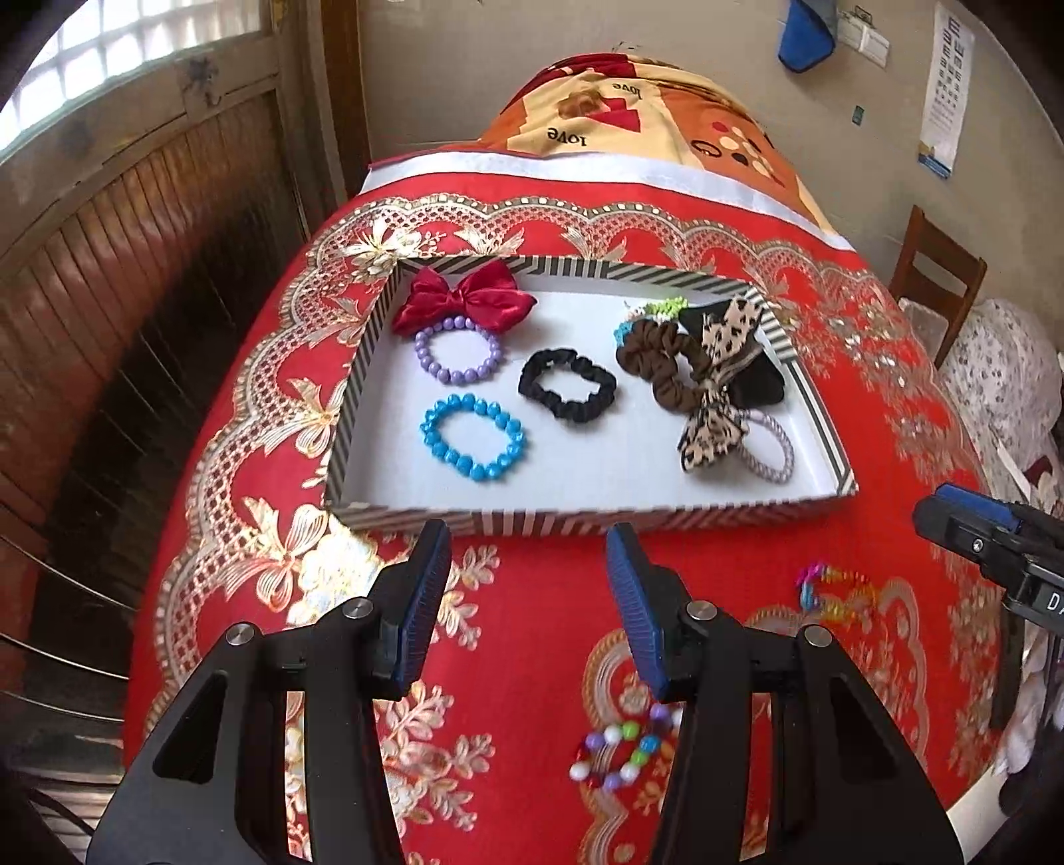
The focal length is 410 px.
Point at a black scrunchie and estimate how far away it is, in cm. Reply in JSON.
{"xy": [566, 410], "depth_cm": 25.3}
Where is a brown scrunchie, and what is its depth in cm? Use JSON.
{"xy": [652, 346], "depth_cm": 27.8}
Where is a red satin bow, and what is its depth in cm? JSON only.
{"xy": [489, 295], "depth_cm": 30.4}
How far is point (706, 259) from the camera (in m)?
0.395
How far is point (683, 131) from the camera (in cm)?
46.8
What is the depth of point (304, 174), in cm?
50.6
